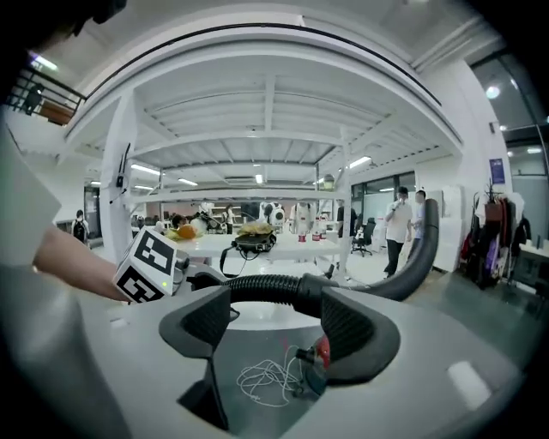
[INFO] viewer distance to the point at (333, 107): 60.2in
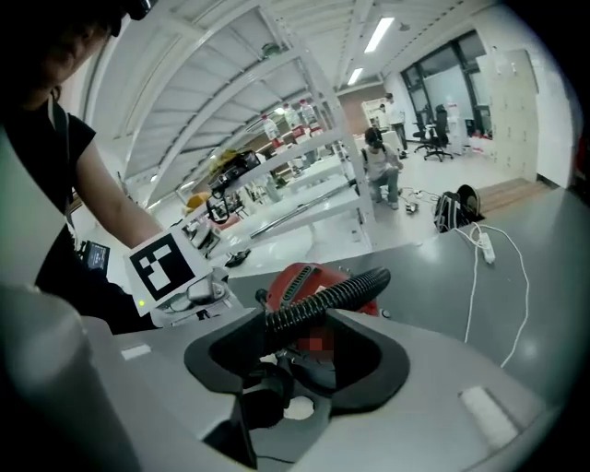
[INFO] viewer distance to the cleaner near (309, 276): 13.2in
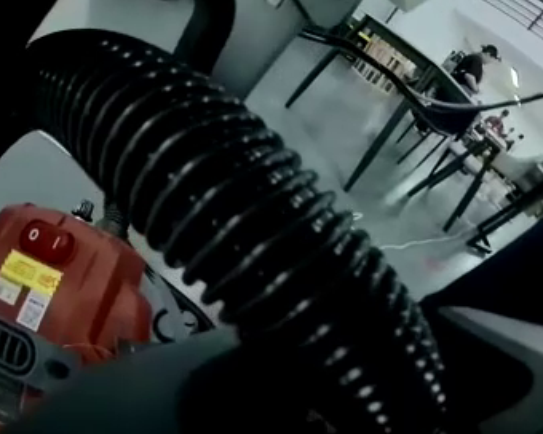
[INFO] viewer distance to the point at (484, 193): 82.9in
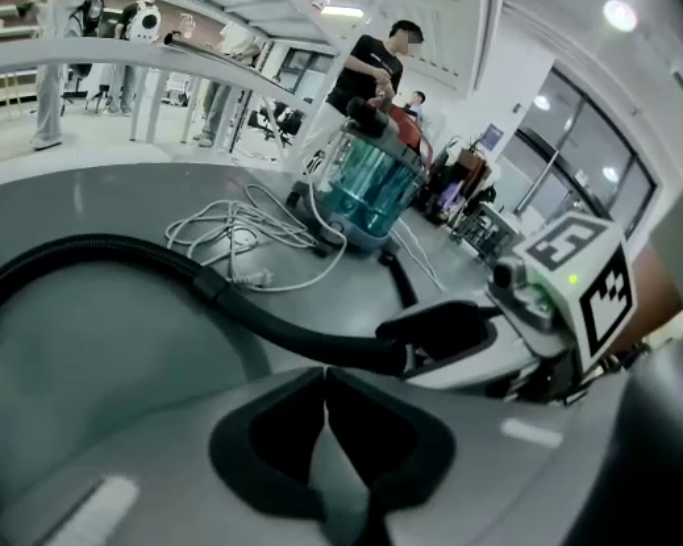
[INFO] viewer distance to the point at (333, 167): 21.0in
